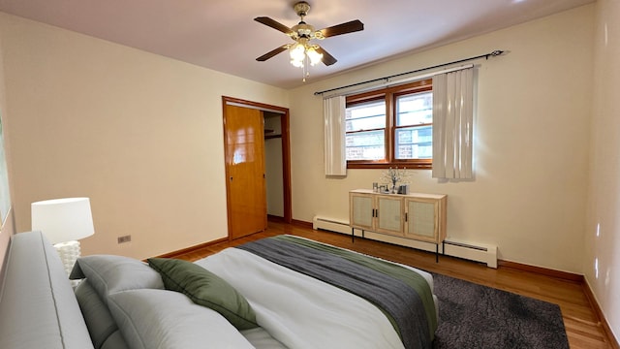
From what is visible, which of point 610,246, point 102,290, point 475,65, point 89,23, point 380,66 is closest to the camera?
point 102,290

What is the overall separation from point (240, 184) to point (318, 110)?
1878 mm

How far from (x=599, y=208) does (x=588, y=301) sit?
81 cm

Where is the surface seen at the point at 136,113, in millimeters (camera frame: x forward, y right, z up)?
(3059, -2096, 730)

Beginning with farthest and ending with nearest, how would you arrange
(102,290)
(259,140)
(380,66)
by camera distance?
(259,140)
(380,66)
(102,290)

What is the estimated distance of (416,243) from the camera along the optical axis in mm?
3461

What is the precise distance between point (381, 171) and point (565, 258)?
2167 mm

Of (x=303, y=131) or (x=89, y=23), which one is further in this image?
(x=303, y=131)

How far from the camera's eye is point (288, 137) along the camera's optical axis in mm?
4969

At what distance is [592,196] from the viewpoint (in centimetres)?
231

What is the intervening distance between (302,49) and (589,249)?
3192 millimetres

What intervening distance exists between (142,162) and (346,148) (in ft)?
9.57

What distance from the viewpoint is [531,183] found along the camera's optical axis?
8.93 ft

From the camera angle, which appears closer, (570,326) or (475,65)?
(570,326)

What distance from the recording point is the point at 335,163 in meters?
4.27

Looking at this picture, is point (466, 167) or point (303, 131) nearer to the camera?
point (466, 167)

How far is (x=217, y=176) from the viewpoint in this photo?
3.92 meters

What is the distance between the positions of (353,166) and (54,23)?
3847 millimetres

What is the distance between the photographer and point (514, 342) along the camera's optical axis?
67.2 inches

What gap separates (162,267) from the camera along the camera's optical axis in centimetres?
124

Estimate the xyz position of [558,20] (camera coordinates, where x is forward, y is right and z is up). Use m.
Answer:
(2.50, 2.45, 1.51)

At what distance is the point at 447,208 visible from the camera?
3.26m

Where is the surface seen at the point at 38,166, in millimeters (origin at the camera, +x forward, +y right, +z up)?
(2441, -2614, 79)
